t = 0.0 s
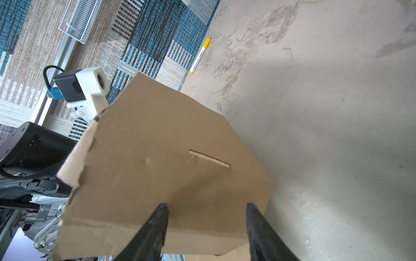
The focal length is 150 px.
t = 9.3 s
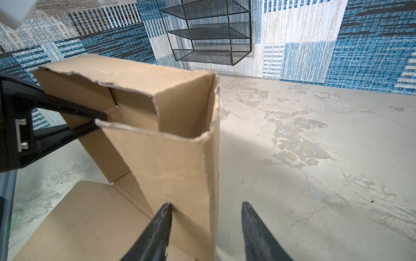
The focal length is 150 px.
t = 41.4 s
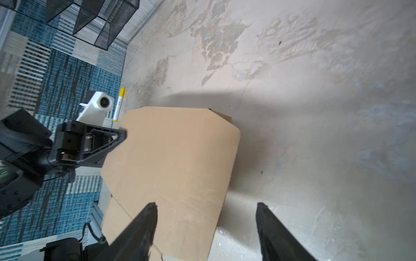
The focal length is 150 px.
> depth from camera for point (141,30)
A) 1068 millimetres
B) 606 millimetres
B) 606 millimetres
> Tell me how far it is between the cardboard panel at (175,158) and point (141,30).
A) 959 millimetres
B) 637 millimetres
B) 637 millimetres
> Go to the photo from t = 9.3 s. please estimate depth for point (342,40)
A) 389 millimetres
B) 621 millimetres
A) 389 millimetres
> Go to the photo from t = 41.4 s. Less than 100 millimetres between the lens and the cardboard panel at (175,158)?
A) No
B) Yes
A) No
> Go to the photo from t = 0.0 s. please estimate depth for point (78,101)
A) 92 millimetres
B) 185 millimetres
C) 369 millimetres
B) 185 millimetres
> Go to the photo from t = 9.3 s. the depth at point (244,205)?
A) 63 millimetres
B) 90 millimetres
B) 90 millimetres
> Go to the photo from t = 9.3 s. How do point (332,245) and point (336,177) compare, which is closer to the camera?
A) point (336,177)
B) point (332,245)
B) point (332,245)
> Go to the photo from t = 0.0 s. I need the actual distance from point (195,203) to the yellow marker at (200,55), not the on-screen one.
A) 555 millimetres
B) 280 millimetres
A) 555 millimetres
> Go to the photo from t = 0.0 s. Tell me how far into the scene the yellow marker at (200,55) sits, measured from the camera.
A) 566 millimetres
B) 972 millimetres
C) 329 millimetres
A) 566 millimetres
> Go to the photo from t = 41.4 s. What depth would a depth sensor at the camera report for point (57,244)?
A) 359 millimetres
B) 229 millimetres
A) 359 millimetres
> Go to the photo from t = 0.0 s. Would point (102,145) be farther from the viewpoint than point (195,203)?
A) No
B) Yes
A) No
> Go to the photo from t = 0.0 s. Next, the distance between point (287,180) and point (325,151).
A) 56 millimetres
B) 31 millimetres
A) 56 millimetres
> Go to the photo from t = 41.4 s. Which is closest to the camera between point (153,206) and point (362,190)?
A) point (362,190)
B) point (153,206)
B) point (153,206)
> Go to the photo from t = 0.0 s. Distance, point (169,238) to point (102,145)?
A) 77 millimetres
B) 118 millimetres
A) 77 millimetres
